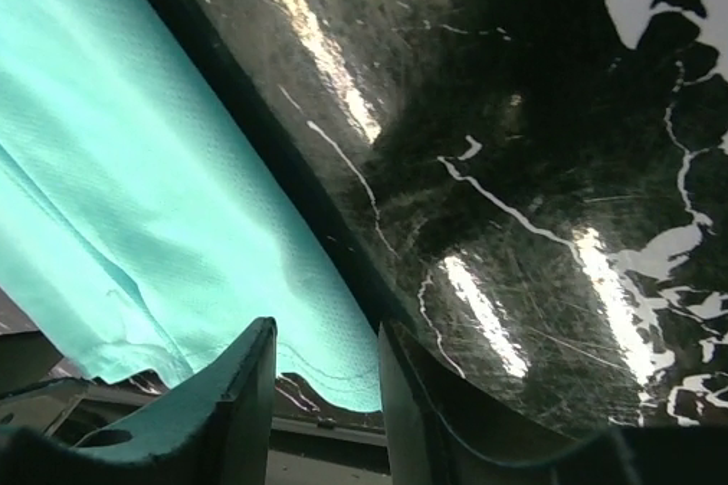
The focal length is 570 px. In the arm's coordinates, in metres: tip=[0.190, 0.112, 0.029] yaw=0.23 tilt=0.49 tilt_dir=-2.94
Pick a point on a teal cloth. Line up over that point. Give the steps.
Teal cloth: at (41, 114)
Going straight down, the gripper lands at: (363, 272)
Error right in the image: about -0.103 m
Error up in the image: about 0.027 m
Image right, in the arm's axes = (cos(yaw), sin(yaw)) = (cos(0.23), sin(0.23)) = (0.974, 0.228)
Image up, in the arm's axes = (-sin(yaw), cos(yaw)) = (-0.228, 0.974)
Move = error right * image right + error up * image up = -0.103 * (0.974, 0.228) + 0.027 * (-0.228, 0.974) = (-0.106, 0.003) m
New position = tip + move = (0.190, 0.112) + (-0.106, 0.003) = (0.084, 0.115) m
Distance to move = sqrt((-0.106)^2 + 0.003^2) = 0.106 m
Lined up already (within 0.02 m)? 0.106 >= 0.02, so no
